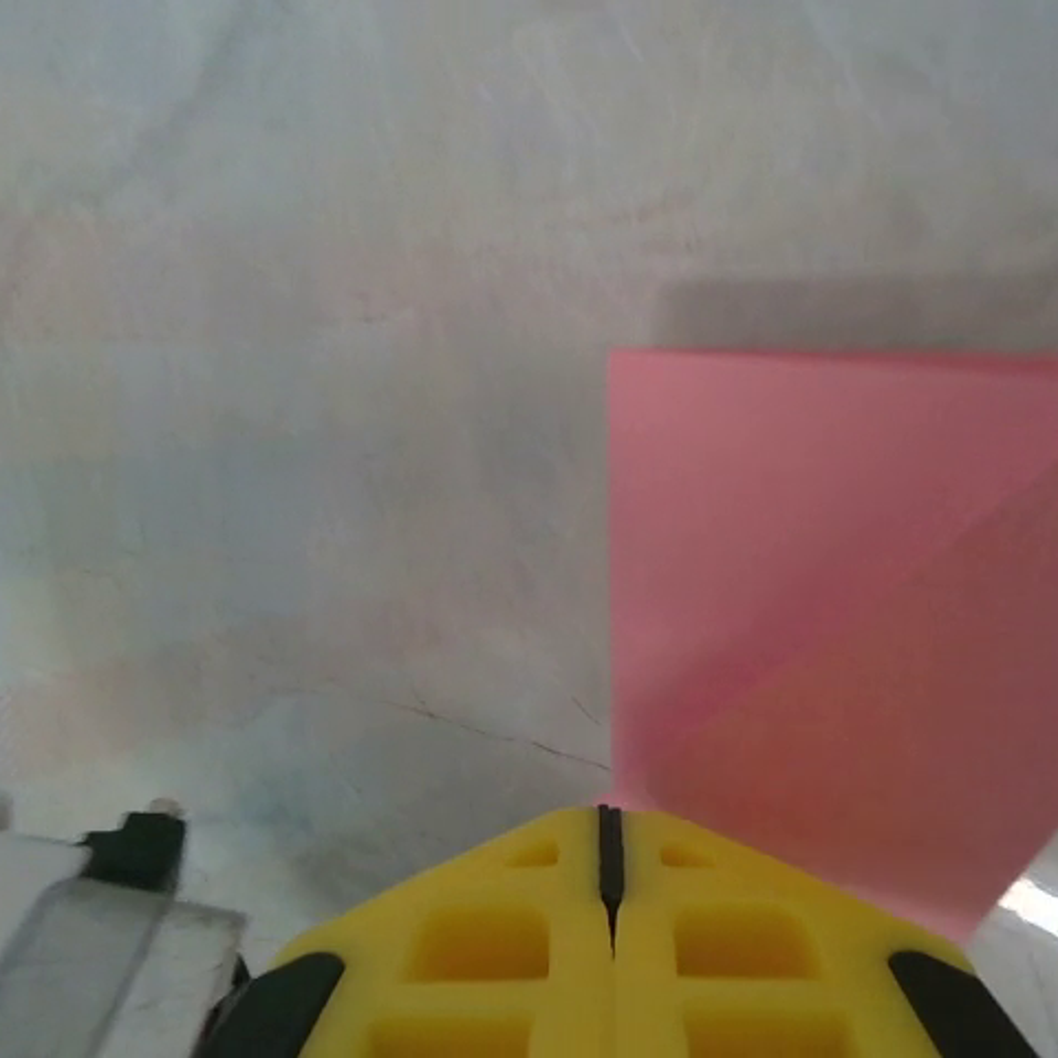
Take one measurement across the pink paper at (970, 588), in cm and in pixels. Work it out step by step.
Real size ≈ 6.4 cm
Edge pixels: (949, 362), (999, 893)
Size in pixels = √((999 - 949)² + (893 - 362)²) = 533 px
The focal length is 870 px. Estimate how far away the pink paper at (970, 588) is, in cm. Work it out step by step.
Distance from the camera = focal length · real size / size in pixels = 870 · 6.4 / 533 = 10.4 cm
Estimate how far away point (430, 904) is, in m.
0.07
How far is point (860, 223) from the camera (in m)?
0.10
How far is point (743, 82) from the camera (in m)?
0.11
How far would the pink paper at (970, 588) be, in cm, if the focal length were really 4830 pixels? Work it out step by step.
Distance from the camera = focal length · real size / size in pixels = 4830 · 6.4 / 533 = 58.0 cm
